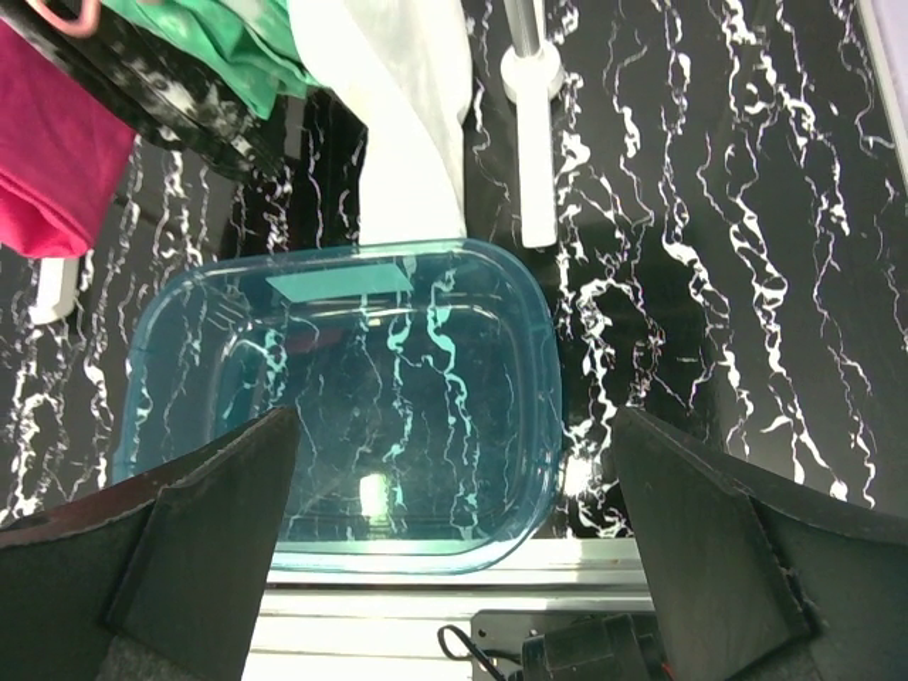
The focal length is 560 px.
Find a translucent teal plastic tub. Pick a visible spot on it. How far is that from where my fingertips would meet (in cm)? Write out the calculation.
Where the fingertips would meet: at (453, 419), depth ≈ 14.9 cm
Translucent teal plastic tub: at (412, 353), depth ≈ 51.3 cm
Forward = object depth − fingertip depth = 51.3 − 14.9 = 36.4 cm
Right of the fingertips ≈ -4.2 cm
Down from the fingertips ≈ -1.3 cm
Total distance = √(forward² + right² + down²) = √(36.4² + (-4.2)² + (-1.3)²) = 36.7 cm
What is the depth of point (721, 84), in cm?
50.5
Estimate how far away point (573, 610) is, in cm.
43.1
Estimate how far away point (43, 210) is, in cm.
40.5
